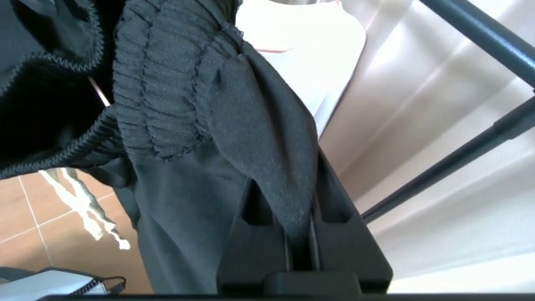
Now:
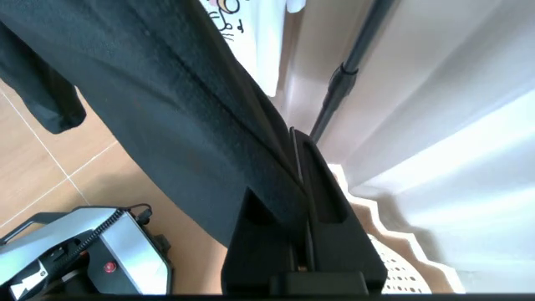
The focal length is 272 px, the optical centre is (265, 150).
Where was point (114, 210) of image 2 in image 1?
[89, 279]
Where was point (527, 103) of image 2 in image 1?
[467, 270]
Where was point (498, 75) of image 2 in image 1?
[449, 244]
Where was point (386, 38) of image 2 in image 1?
[375, 193]
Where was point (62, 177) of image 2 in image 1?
[30, 225]
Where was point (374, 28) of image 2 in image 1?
[381, 215]
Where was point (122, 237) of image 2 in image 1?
out of view
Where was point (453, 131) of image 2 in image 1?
[414, 273]
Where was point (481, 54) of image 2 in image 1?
[438, 224]
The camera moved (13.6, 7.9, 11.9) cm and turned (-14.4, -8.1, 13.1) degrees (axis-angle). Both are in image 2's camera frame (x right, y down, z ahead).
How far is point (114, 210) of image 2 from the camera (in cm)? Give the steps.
Match in image 1: (89, 279)
Lens distortion: small
Corrected for the turn = (89, 279) rotated by (14.4, 8.1, -13.1) degrees = (172, 224)
Disparity in x = 172 - 114 = 58 px
Pixels from centre = 172 - 265 = -93 px
Depth = (focal length * move right - pixels from centre * move ahead) / disparity = (272 * 13.6 - (-93) * 11.9) / 58 = (3699.2 - (-1106.7)) / 58 = 4805.9 / 58 = 82.9 cm
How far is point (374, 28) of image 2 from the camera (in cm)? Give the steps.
Match in image 1: (381, 215)
Lens distortion: small
Corrected for the turn = (381, 215) rotated by (14.4, 8.1, -13.1) degrees = (432, 114)
Disparity in y = 114 - 28 = 86 px
Pixels from centre = 114 - 150 = -36 px
Depth = (focal length * move down - pixels from centre * move ahead) / disparity = (272 * 7.9 - (-36) * 11.9) / 86 = (2148.8 - (-428.4)) / 86 = 2577.2 / 86 = 30.0 cm
